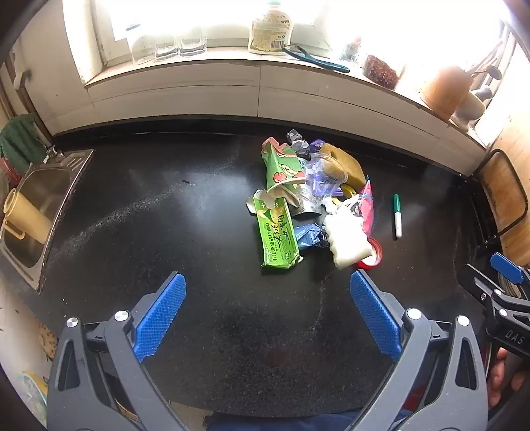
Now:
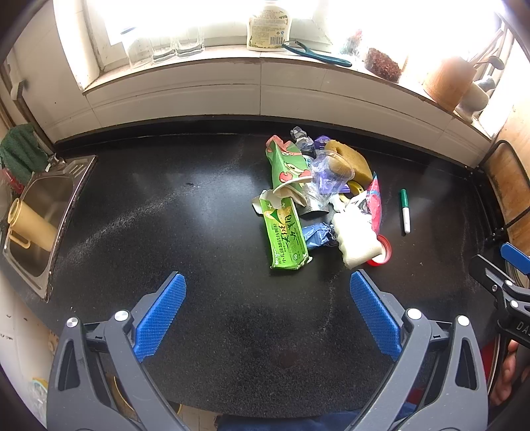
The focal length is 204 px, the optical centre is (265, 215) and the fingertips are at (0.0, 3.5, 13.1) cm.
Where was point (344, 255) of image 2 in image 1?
[334, 255]
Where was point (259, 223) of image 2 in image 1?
[252, 221]
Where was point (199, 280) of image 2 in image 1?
[191, 276]
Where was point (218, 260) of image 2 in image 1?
[211, 257]
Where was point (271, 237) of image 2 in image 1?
[263, 236]
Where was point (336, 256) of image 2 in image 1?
[327, 257]
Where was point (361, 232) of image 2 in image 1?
[352, 234]
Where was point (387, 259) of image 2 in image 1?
[378, 262]
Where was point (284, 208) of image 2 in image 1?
[277, 208]
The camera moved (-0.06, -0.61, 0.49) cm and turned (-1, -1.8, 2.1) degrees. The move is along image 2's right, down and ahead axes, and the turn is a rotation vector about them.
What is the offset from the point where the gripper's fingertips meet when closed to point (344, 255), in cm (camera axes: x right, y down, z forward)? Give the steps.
Match in image 1: (334, 255)
Lens distortion: small
Corrected for the turn = (334, 255) rotated by (1, 1.8, -2.1) degrees = (342, 249)
Parallax in y = 249 - 255 = -6 px, too small to triangulate
Depth ≈ 23.9 cm
Right of the camera ≈ 9.8 cm
Down from the camera ≈ 5.0 cm
Offset = (right, down, depth) - fingertips = (9.8, 5.0, 23.9) - (0.0, 3.5, 13.1) = (9.8, 1.5, 10.8) cm
Between the fingers? no
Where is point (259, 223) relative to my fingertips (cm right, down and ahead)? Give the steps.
Match in image 1: (252, 221)
Lens distortion: small
Corrected for the turn = (252, 221) rotated by (1, 1.8, -2.1) degrees = (259, 218)
Parallax in y = 218 - 223 = -5 px, too small to triangulate
Depth ≈ 31.8 cm
Right of the camera = (x - centre x) * depth / focal length = (259 - 265) * 31.8 / 204 = -0.9 cm
Down from the camera = (y - centre y) * depth / focal length = (223 - 215) * 31.8 / 204 = 1.2 cm
Offset = (right, down, depth) - fingertips = (-0.9, 1.2, 31.8) - (0.0, 3.5, 13.1) = (-0.9, -2.3, 18.7) cm
Between the fingers? no
